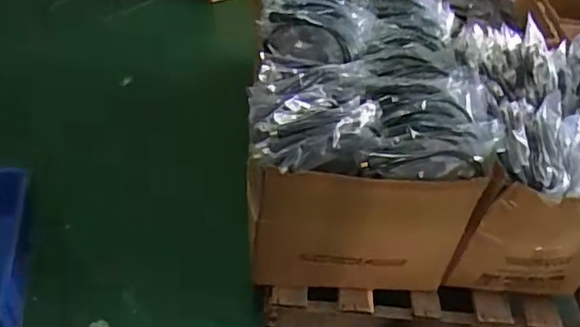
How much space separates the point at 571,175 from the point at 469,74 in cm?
30.2

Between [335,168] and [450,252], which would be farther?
[450,252]

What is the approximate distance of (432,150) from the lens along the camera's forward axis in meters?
1.12

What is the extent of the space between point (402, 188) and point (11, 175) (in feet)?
3.40

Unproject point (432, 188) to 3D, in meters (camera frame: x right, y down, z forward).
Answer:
(0.294, 0.051, 1.147)

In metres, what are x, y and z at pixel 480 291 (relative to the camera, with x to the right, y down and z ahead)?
(0.483, 0.323, 1.409)

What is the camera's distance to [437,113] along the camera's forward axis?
1.20m

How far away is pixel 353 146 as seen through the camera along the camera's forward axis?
1.13 metres

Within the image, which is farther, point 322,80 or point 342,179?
point 322,80

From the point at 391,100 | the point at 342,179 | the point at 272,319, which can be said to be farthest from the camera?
the point at 272,319

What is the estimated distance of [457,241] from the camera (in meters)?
1.27

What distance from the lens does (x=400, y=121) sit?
121.1 cm

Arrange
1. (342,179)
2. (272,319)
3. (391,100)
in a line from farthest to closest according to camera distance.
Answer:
(272,319)
(391,100)
(342,179)

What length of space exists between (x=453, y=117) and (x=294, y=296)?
1.864 feet

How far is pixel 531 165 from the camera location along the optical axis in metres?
1.11

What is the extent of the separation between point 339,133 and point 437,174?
0.22 m

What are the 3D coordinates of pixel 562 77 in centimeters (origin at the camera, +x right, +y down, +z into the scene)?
(64.7, -20.3, 132.8)

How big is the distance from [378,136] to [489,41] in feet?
1.55

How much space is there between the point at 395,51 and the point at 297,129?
1.513 feet

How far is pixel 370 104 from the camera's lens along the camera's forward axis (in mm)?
1184

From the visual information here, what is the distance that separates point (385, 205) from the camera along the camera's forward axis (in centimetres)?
117.2

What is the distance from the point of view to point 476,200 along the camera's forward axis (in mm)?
1177

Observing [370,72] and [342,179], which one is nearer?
[342,179]
